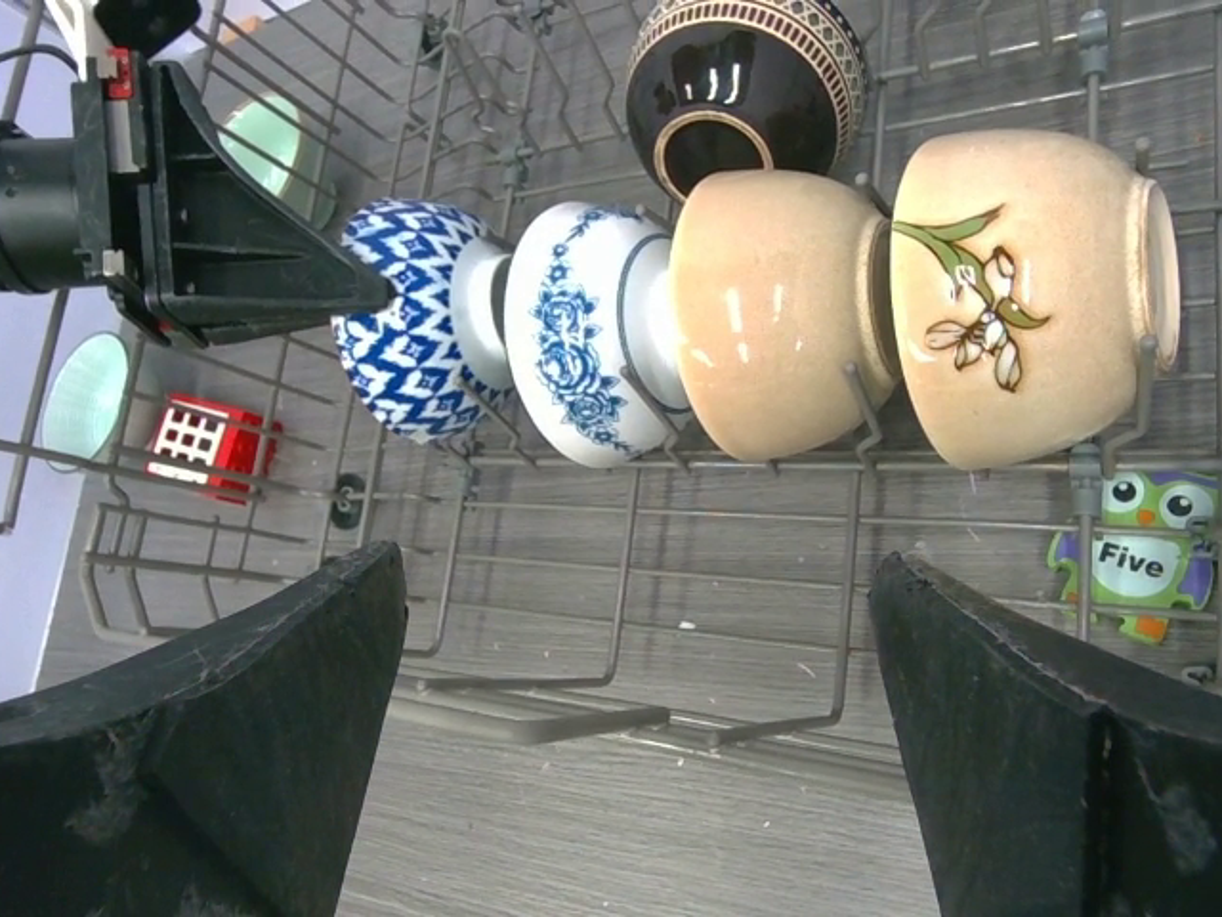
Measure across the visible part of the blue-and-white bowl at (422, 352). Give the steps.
Actual span ~ 10.6 cm
Opposite edges: (419, 202), (423, 441)
Apparent span = sqrt((423 - 419)**2 + (441 - 202)**2) = 239 px
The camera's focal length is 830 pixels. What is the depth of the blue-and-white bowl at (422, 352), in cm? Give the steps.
Depth = focal length * actual span / apparent span = 830 * 10.6 / 239 = 36.8 cm
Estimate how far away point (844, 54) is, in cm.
34.2
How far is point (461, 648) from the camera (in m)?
0.47
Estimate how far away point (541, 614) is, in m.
0.45
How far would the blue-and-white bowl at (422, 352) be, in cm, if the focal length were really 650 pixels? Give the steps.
Depth = focal length * actual span / apparent span = 650 * 10.6 / 239 = 28.8 cm
